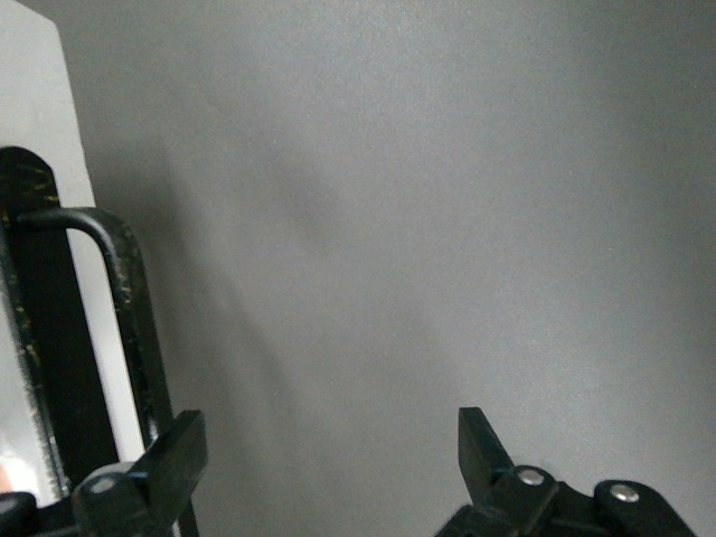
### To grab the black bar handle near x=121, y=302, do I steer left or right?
Left

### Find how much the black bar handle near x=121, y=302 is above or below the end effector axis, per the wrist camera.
2.1 in up

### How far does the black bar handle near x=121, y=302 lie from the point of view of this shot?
Approx. 5.8 in

